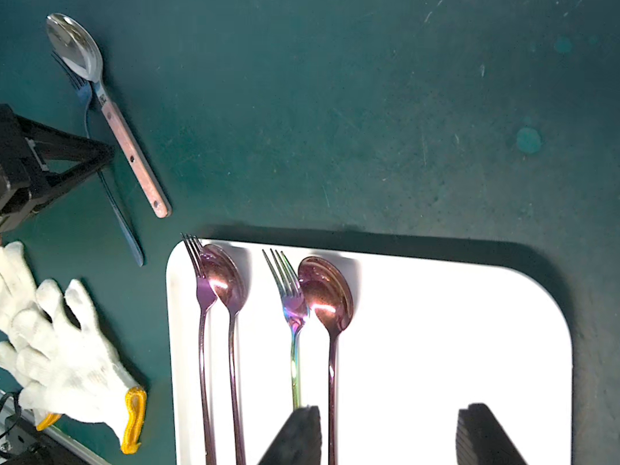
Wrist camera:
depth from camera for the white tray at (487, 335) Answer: 20.8 cm
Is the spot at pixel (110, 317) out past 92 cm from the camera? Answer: Nope
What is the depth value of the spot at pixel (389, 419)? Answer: 25.3 cm
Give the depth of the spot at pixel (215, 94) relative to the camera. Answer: 32.3 cm
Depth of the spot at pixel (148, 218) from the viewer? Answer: 38.9 cm
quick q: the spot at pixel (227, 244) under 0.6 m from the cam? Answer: Yep
